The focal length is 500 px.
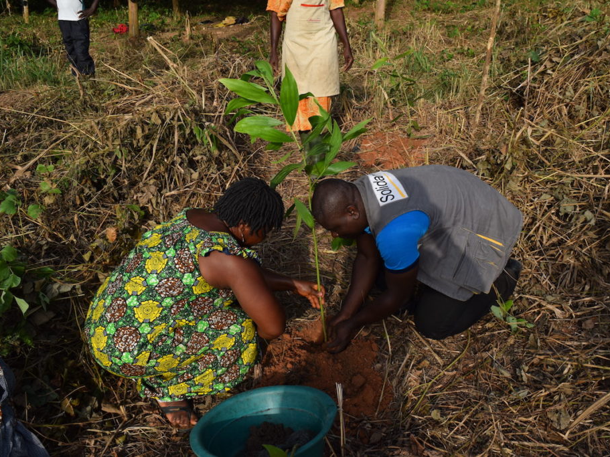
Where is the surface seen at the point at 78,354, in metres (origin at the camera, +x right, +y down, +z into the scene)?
(-1.02, 0.57, 2.28)

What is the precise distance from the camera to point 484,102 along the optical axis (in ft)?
12.0

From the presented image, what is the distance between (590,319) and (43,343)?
250 centimetres

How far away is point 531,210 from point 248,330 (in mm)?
1747

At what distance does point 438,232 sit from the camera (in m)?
2.00

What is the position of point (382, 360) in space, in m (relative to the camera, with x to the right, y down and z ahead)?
(0.36, 0.62, 2.31)

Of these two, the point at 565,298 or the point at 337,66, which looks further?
the point at 337,66

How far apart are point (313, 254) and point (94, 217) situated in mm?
1232

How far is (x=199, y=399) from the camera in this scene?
2.30m

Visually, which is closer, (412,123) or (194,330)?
(194,330)

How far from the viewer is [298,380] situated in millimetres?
2226

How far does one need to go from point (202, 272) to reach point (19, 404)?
3.10ft

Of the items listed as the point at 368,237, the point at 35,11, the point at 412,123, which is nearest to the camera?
the point at 368,237

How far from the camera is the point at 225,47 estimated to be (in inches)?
203

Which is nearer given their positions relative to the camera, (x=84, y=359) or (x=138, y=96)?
(x=84, y=359)

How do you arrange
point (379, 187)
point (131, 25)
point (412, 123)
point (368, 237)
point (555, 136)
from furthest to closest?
point (131, 25)
point (412, 123)
point (555, 136)
point (368, 237)
point (379, 187)

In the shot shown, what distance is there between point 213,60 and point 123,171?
1583 millimetres

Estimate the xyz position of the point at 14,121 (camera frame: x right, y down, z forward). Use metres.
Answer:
(-1.88, -0.69, 3.27)

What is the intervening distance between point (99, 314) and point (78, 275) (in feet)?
1.94

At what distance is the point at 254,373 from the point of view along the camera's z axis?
2313mm

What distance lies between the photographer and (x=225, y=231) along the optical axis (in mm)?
1890

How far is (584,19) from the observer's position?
358 centimetres

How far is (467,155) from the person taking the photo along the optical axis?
10.8 ft
